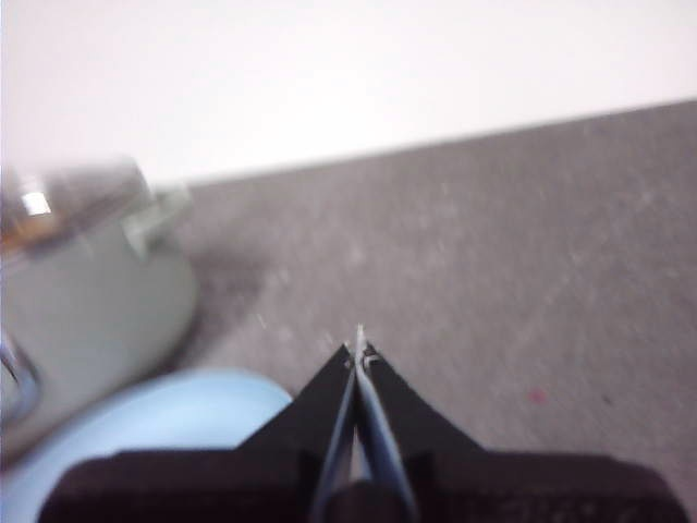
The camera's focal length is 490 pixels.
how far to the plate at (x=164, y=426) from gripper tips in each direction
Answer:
12.7 centimetres to the left; 15.0 centimetres down; 15.1 centimetres forward
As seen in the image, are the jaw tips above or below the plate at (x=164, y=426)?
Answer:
above
